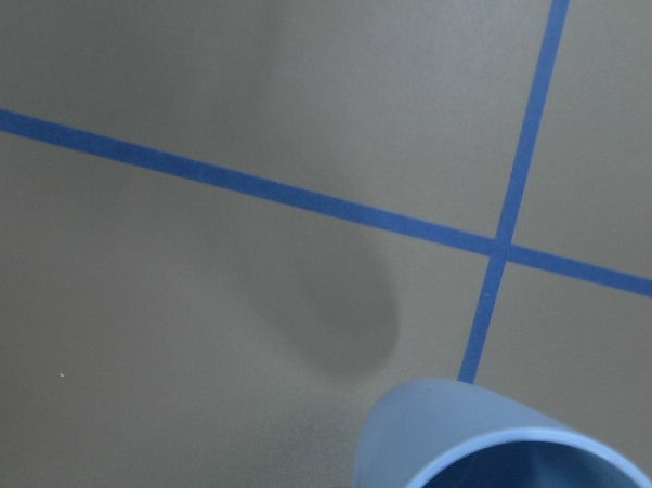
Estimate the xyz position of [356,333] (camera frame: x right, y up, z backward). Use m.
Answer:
(0.016, -0.047, -0.264)

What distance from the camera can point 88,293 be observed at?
0.791 ft

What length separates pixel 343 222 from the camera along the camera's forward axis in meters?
0.258

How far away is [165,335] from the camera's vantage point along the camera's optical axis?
0.248 m

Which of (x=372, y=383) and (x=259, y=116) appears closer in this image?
(x=259, y=116)

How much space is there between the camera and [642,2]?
0.276 meters

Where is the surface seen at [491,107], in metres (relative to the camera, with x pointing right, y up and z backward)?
(0.087, 0.072, -0.266)

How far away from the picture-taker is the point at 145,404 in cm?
24.9

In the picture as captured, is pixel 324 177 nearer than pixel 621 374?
Yes

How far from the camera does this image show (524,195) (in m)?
0.273

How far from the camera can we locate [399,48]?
25.6 cm

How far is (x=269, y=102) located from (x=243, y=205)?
0.171 ft

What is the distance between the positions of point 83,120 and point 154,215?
0.054 metres

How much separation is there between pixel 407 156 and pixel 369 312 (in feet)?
0.274

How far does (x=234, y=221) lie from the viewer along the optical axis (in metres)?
0.249

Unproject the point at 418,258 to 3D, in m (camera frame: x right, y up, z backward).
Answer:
(0.049, -0.007, -0.266)

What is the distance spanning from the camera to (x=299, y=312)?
0.258 m

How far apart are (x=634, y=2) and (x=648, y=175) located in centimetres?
9.5

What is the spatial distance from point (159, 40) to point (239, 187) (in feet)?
0.255

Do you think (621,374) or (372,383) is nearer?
(372,383)

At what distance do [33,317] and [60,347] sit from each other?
0.019m
